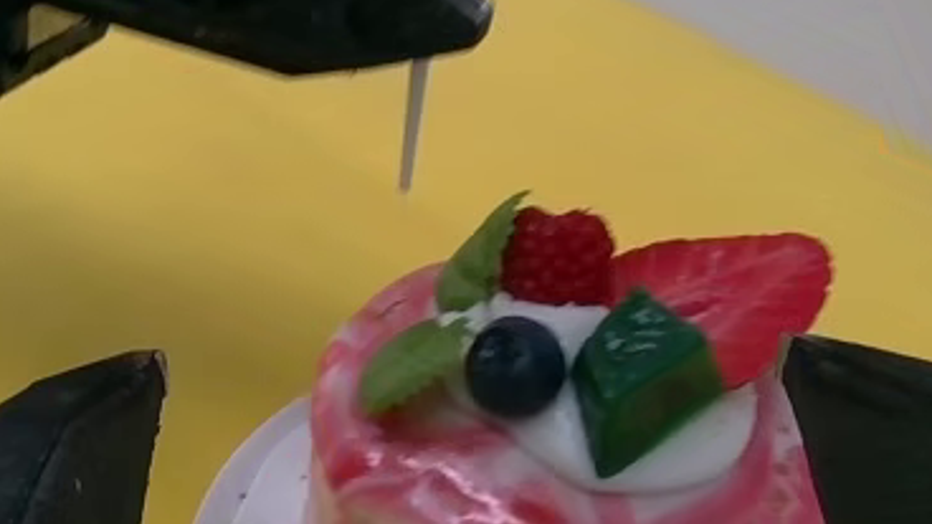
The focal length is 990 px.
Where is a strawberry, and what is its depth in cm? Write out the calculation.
Pixel: (558, 251)
Edge pixels: (504, 254), (612, 260)
Span in the image = sqrt((612 - 504)^2 + (260 - 254)^2) = 108 px
Physical span ≈ 1.7 cm
Depth = focal length * physical span / span in the image = 990 * 1.7 / 108 = 15.6 cm
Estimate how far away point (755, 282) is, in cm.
15.2
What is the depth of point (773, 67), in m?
0.426
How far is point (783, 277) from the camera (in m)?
0.152
